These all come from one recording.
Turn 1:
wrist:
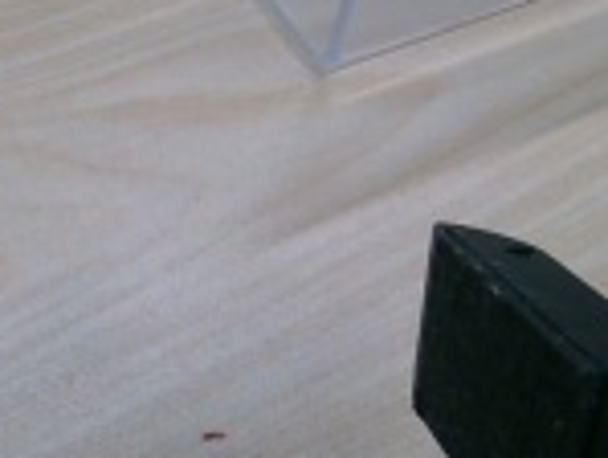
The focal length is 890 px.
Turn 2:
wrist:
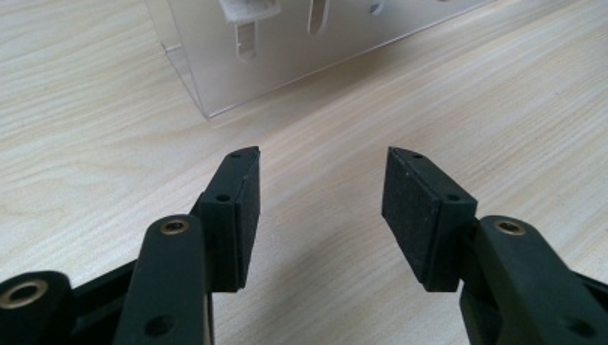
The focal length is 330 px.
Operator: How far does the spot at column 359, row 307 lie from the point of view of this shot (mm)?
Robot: Approximately 126 mm.
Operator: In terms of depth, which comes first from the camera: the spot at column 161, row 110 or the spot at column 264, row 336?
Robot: The spot at column 264, row 336.
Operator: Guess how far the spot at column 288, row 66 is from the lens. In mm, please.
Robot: Approximately 177 mm.
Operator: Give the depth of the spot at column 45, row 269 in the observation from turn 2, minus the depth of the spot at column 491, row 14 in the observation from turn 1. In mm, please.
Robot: -81 mm.
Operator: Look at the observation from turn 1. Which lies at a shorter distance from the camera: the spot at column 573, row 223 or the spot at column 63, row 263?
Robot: The spot at column 63, row 263.
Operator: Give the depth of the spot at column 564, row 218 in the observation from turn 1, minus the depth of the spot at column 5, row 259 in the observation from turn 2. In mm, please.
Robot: 50 mm.
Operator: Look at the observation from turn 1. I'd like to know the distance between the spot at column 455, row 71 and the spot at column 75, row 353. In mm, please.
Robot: Approximately 104 mm.
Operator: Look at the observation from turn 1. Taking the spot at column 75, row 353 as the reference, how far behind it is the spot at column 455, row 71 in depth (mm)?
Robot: Approximately 56 mm.
